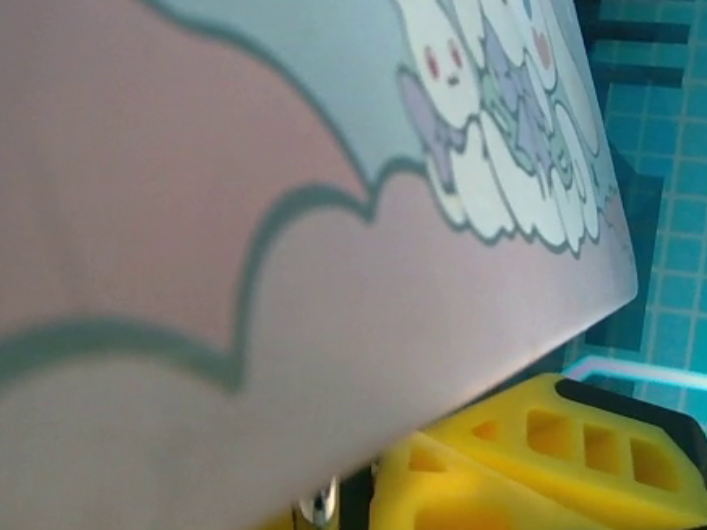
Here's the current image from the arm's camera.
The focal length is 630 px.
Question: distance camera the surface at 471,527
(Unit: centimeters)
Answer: roughly 7.1 cm

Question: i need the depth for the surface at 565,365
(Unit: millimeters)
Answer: roughly 656 mm

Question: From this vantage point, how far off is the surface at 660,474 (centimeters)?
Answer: roughly 14.0 cm

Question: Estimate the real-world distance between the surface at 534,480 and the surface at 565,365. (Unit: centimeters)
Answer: roughly 55.8 cm

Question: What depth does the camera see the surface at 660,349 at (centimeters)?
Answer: roughly 63.6 cm

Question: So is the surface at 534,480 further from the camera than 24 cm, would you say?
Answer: nope

